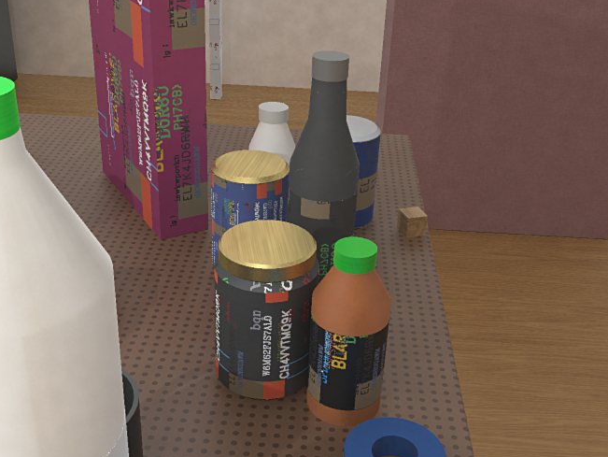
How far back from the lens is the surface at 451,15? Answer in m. 2.246m, roughly.
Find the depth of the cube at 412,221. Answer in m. Somewhere near 0.844m.
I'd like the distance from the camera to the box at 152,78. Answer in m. Approximately 0.743m.
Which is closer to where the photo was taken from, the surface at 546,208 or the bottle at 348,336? It's the bottle at 348,336.
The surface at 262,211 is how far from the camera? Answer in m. Its depth is about 0.721m.
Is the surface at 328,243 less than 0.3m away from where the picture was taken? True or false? false
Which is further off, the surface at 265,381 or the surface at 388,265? My answer is the surface at 388,265.
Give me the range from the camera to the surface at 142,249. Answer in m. 0.806m, roughly.
